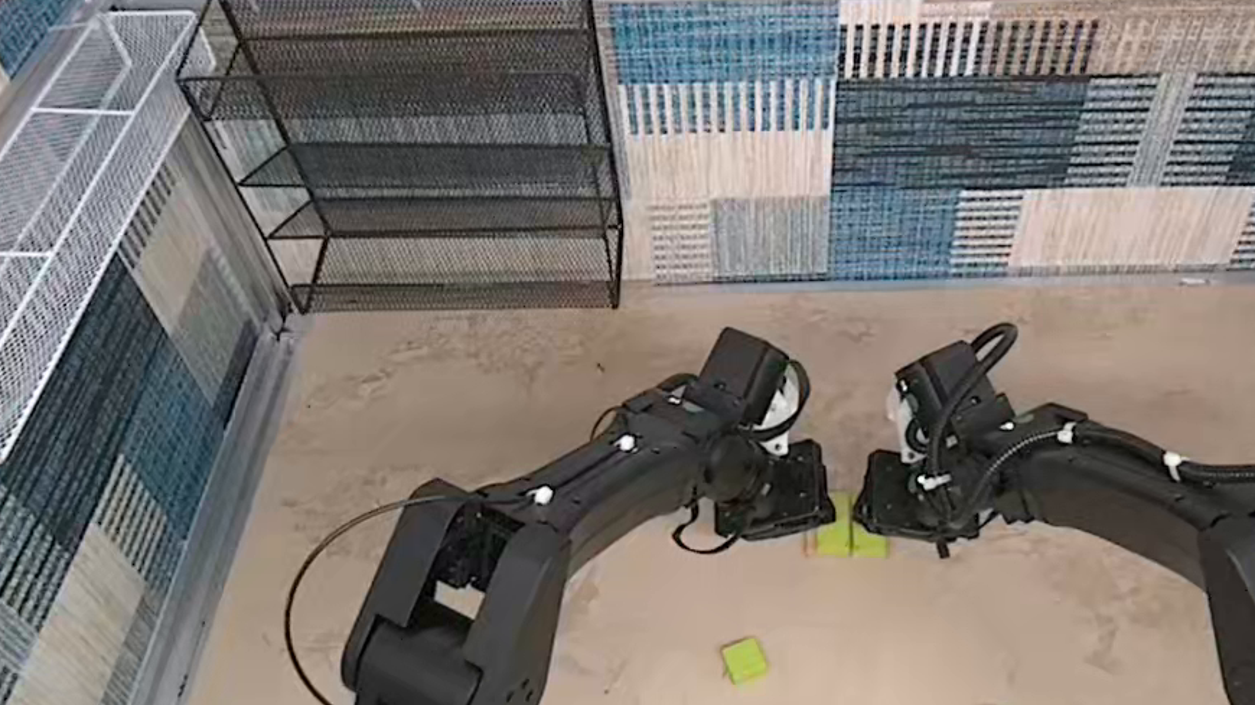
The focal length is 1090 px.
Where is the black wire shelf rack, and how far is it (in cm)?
(395, 150), 112.6 cm
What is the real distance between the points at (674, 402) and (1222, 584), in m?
0.375
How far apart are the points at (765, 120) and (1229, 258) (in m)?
0.568
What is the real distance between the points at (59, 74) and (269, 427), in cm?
40.8
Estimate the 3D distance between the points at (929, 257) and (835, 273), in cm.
10.9
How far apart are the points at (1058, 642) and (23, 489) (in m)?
0.853
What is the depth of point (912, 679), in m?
0.935
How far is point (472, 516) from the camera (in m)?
0.593
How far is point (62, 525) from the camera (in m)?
0.896
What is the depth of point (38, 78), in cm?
85.5
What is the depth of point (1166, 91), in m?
1.090
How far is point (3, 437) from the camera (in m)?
0.679
